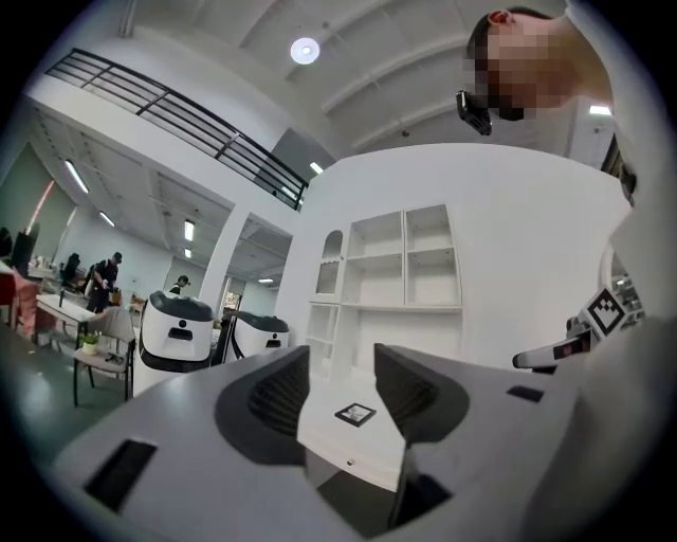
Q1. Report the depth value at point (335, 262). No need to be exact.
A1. 114cm.

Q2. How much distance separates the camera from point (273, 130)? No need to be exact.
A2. 254cm.

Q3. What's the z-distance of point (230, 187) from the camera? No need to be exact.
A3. 169cm.

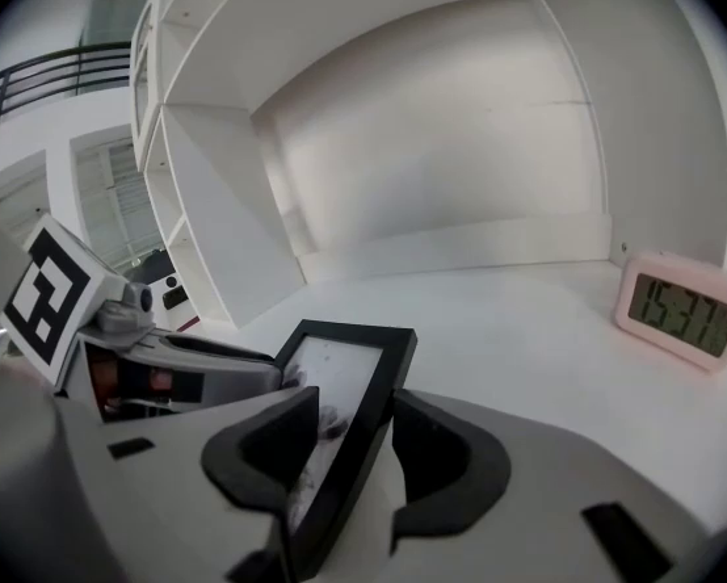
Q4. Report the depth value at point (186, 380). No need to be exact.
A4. 8cm.

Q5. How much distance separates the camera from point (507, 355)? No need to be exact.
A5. 15cm.

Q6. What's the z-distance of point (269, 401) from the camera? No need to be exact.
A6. 7cm.

